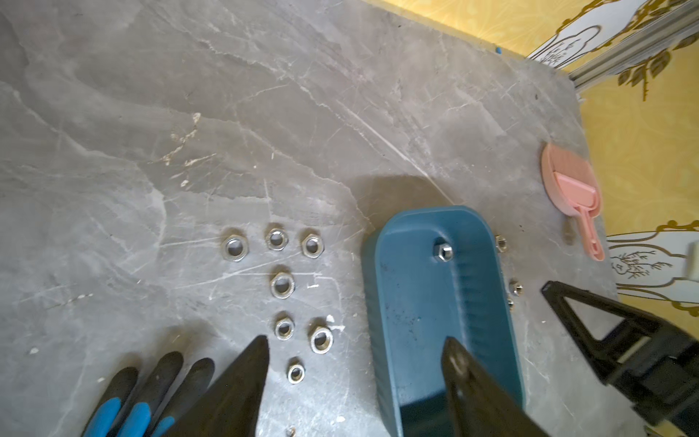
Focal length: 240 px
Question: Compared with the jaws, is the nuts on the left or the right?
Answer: Pretty sure it's left.

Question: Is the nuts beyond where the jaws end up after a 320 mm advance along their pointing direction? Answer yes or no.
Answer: No

